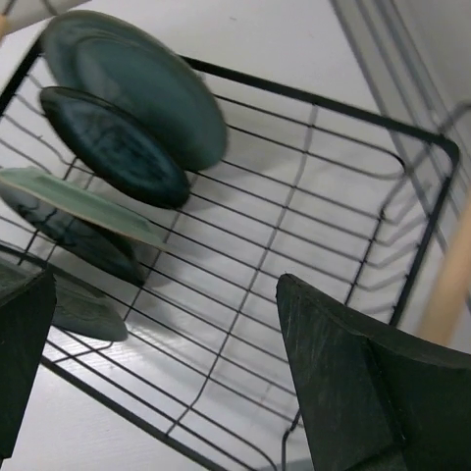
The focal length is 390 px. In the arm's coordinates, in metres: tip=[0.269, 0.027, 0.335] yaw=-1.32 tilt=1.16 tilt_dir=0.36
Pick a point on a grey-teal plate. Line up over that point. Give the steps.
Grey-teal plate: at (84, 311)
Going straight down, the gripper lands at: (243, 322)
Error right in the image ~ -0.133 m
Error up in the image ~ 0.005 m
Image right, in the arm's axes = (cos(yaw), sin(yaw)) = (cos(-1.32), sin(-1.32)) = (0.248, -0.969)
Image up, in the arm's axes = (-sin(yaw), cos(yaw)) = (0.969, 0.248)
Move = error right * image right + error up * image up = -0.133 * (0.248, -0.969) + 0.005 * (0.969, 0.248) = (-0.028, 0.130) m
Goal = tip + move = (0.269, 0.027) + (-0.028, 0.130) = (0.241, 0.157) m
Length of the move = sqrt((-0.028)**2 + 0.130**2) = 0.133 m
Lined up to begin with (within 0.02 m)? 0.133 >= 0.02, so no
